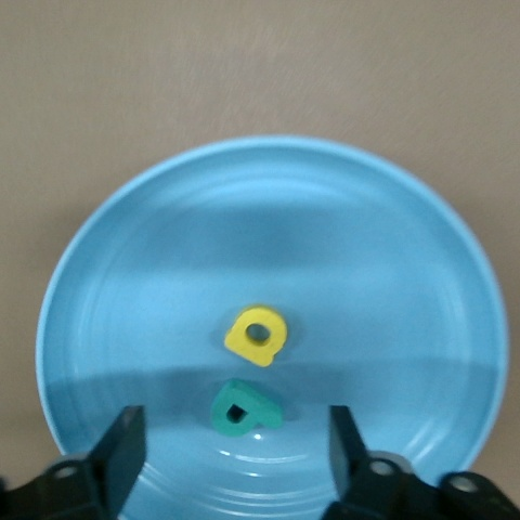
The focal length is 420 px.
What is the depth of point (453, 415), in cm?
19.0
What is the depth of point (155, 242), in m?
0.175
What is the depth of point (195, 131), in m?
0.177
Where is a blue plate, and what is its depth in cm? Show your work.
Position in the image: (130, 249)
Opposite edges: (38, 328), (506, 328)
Span in the image = 506 - 38 = 468 px
Actual span ≈ 19.0 cm
Distance from the camera = focal length · actual span / span in the image = 420 · 19.0 / 468 = 17.1 cm
